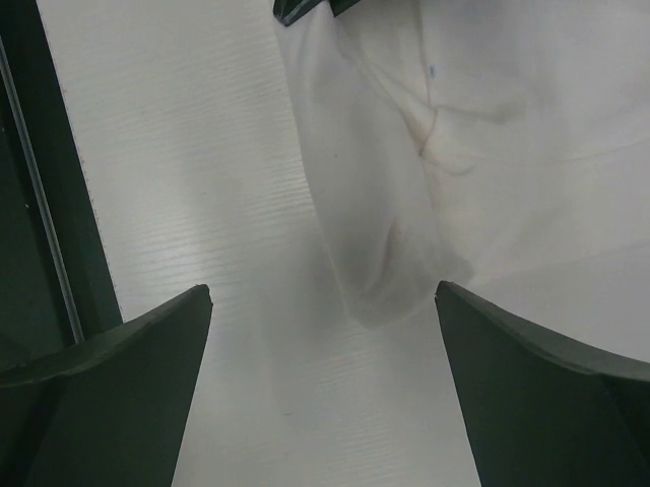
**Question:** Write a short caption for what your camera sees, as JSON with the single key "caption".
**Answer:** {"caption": "A pale, creased piece of fabric on a light tabletop, seen between two dark gripper fingers"}

**Question:** Give me the depth of point (69,449).
**Answer:** roughly 6.8 centimetres

**Question:** Estimate depth: the shirt located at (391,269).
**Answer:** roughly 24.1 centimetres

**Question:** Find out if point (233,53) is farther than 11 centimetres from the camera
**Answer:** yes

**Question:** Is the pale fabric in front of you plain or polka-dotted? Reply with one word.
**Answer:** Plain

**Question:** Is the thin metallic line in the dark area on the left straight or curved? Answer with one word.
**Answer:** Straight

